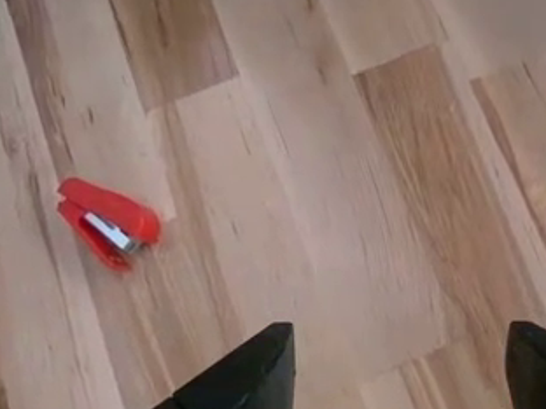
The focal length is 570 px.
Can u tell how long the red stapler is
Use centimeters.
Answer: 3.8
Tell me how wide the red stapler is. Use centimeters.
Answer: 2.4
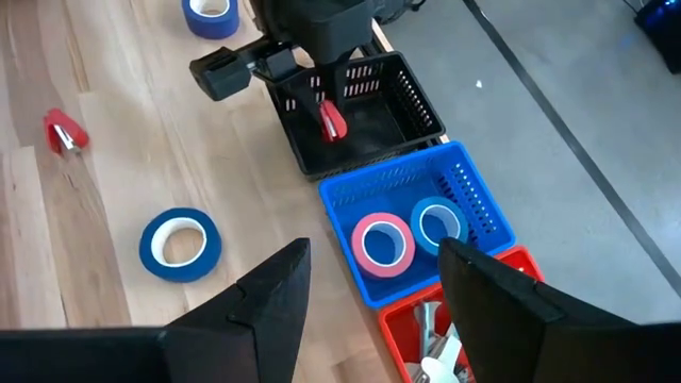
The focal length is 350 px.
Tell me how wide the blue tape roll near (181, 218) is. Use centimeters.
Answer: 6.4
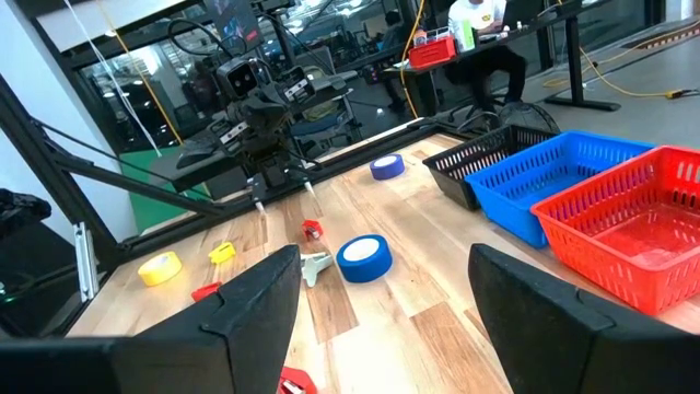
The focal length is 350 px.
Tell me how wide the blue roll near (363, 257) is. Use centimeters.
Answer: 5.9
